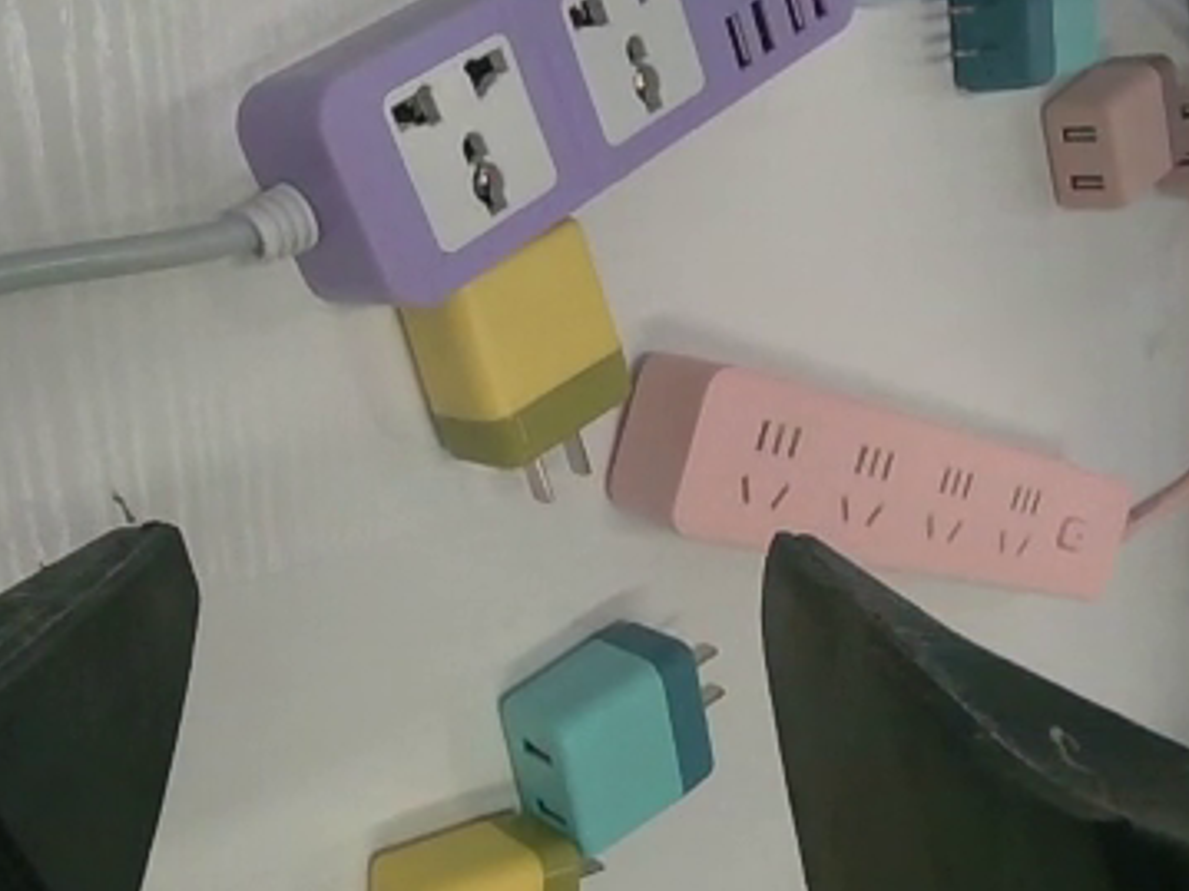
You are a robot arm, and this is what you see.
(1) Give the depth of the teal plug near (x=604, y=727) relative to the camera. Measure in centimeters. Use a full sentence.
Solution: Seen from the camera, the teal plug near (x=604, y=727) lies at a depth of 30.8 centimeters.
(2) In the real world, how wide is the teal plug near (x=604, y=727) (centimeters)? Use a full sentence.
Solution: From the image, the width of the teal plug near (x=604, y=727) is estimated at 5.2 centimeters.
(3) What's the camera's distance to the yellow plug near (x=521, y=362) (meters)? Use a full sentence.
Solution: The distance between the lens and the yellow plug near (x=521, y=362) is 0.277 meters.
